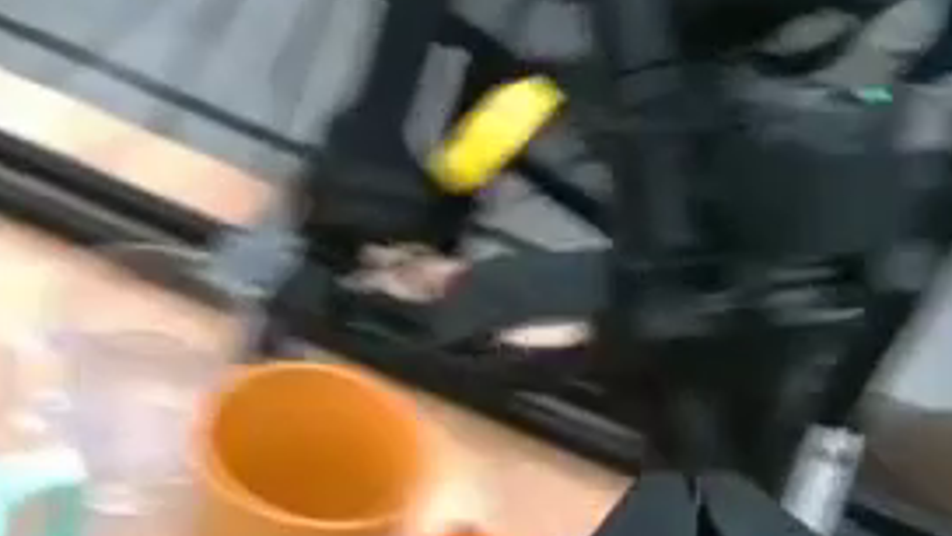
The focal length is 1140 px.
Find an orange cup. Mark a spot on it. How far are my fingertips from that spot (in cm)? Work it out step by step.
Where the fingertips would meet: pixel (698, 530), depth ≈ 11.0 cm
Orange cup: pixel (309, 432), depth ≈ 41.2 cm
Forward = object depth - fingertip depth = 41.2 - 11.0 = 30.2 cm
Right of the fingertips ≈ -11.3 cm
Down from the fingertips ≈ 1.7 cm
Distance = sqrt(forward^2 + right^2 + down^2) = sqrt(30.2^2 + (-11.3)^2 + 1.7^2) = 32.3 cm
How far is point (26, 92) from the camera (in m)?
0.94
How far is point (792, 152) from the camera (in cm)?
32.8
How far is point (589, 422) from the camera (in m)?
0.83
